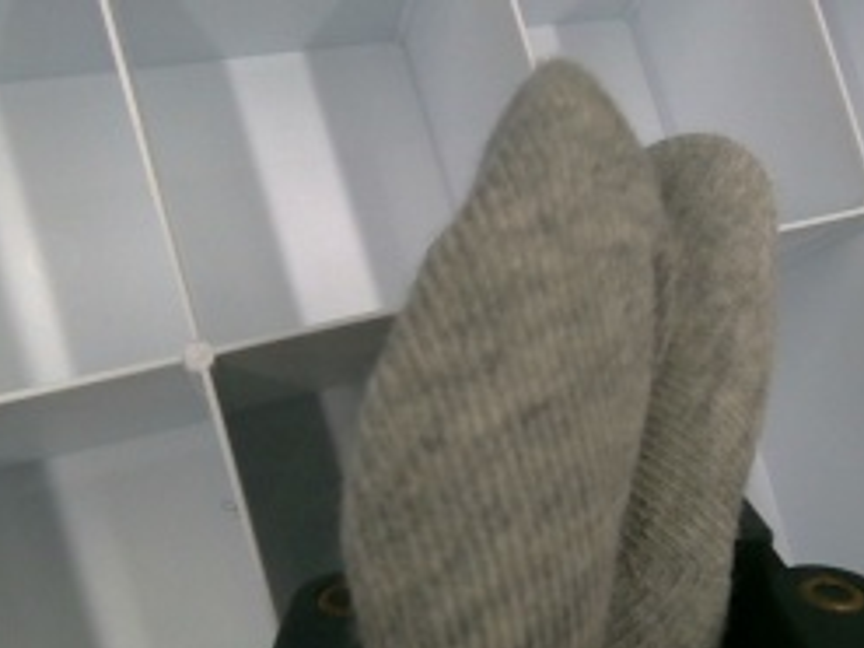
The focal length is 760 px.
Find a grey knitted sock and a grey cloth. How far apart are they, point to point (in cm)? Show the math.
Grey knitted sock: pixel (508, 390), depth ≈ 5.6 cm
Grey cloth: pixel (564, 401), depth ≈ 5.7 cm
Difference in the image plane ≈ 0.4 cm
Depth difference = 5.7 - 5.6 = 0.1 cm
Distance = √(difference in the image plane² + depth difference²) = √(0.4² + 0.1²) = 0.4 cm
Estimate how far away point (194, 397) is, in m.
0.123
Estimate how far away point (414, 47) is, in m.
0.164
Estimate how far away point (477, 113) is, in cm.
14.3
